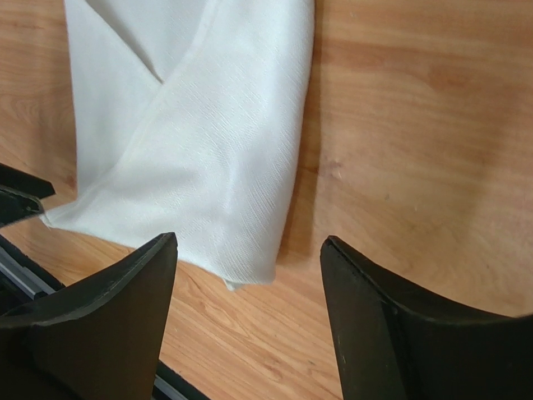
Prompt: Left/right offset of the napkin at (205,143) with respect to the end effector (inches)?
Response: Maybe 1 inch left.

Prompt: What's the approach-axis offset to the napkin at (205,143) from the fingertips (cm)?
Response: 11 centimeters from the fingertips.

